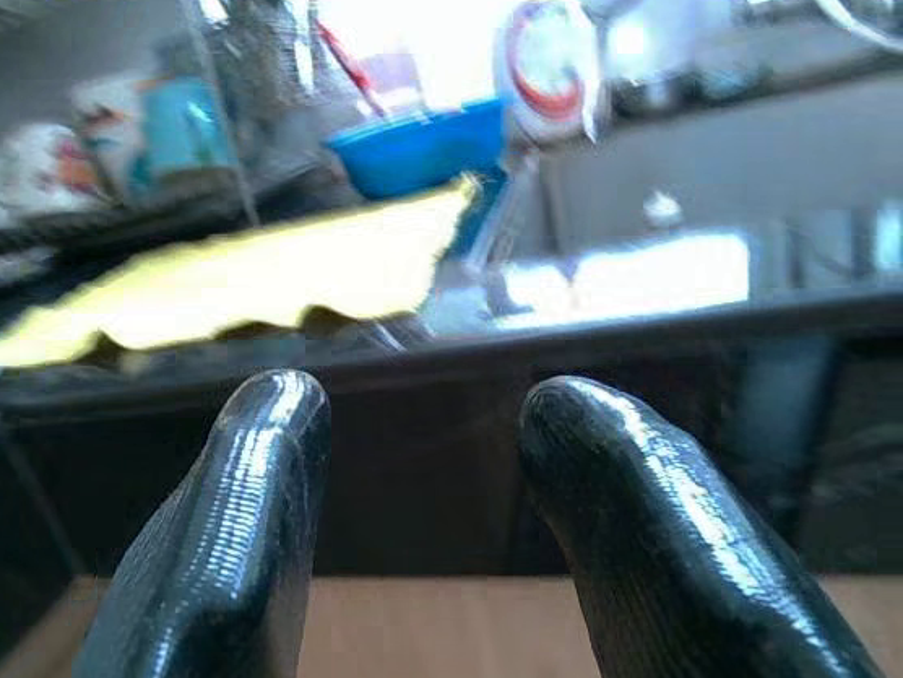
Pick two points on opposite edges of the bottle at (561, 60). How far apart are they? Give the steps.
Actual size ≈ 9.6 cm
Edges: (496, 60), (600, 60)
Size in the image = 600 − 496 = 104 px
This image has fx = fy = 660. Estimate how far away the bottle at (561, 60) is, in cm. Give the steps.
Depth = focal length × actual size ÷ size in the image = 660 × 9.6 ÷ 104 = 60.9 cm
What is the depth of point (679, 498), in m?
0.064
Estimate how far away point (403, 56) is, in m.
0.681
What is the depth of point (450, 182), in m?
0.521
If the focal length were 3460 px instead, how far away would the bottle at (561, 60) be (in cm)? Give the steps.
Depth = focal length × actual size ÷ size in the image = 3460 × 9.6 ÷ 104 = 319.4 cm
